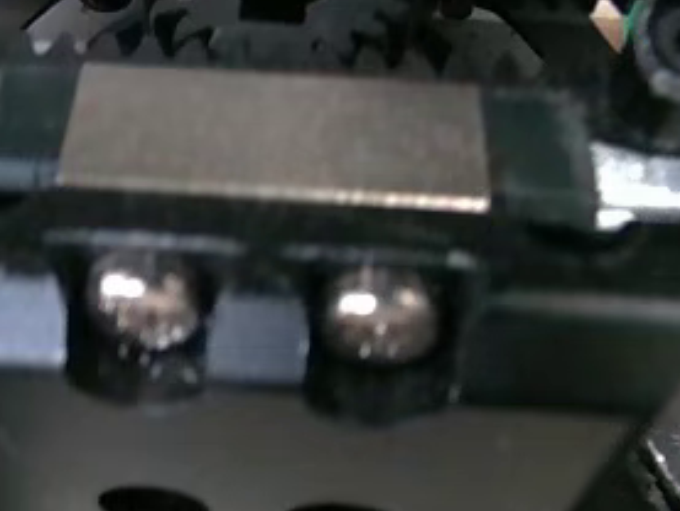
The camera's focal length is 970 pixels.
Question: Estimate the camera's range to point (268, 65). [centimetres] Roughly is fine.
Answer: 6 centimetres

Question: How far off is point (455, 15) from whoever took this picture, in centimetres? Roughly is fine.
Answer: 8 centimetres

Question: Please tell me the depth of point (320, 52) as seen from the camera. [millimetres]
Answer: 61 millimetres

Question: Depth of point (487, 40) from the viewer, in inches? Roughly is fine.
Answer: 3 inches

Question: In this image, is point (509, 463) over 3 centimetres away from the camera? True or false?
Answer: true

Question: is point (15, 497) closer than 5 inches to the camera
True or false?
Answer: true

